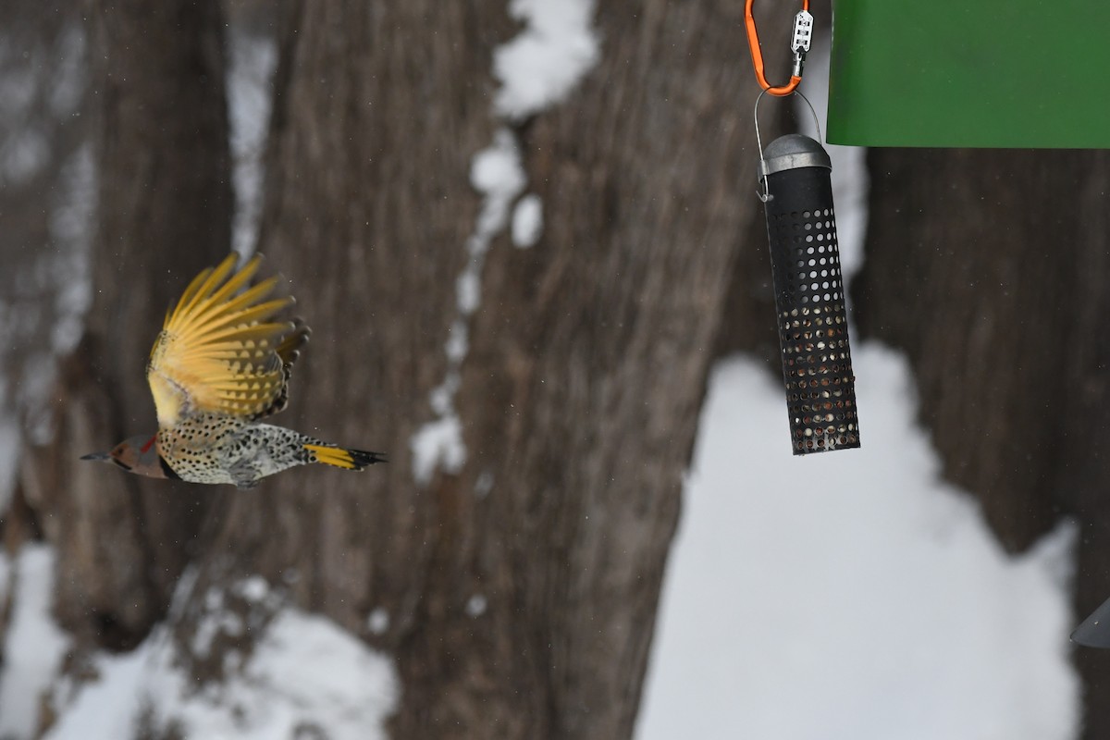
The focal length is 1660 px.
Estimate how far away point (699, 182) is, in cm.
190.4
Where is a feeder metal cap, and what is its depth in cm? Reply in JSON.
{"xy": [793, 154], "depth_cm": 148.1}
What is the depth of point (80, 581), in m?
1.978
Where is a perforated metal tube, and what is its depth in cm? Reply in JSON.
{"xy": [809, 296], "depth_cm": 151.1}
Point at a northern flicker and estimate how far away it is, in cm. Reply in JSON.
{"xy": [226, 388], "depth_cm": 166.2}
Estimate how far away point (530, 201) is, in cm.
188.5
